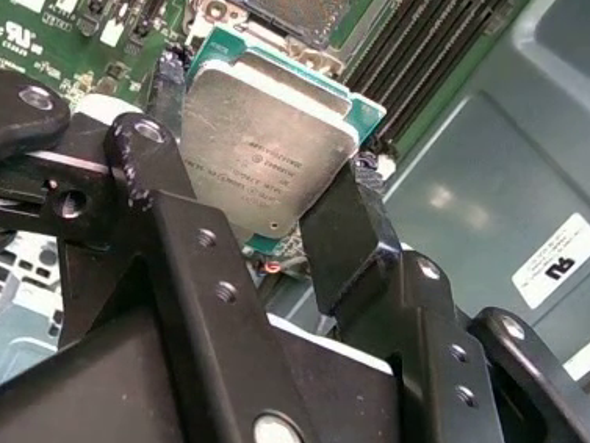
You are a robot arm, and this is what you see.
### camera to the cpu at (266, 151) distance pls
[centimeters] A rough figure will do.
About 15 cm

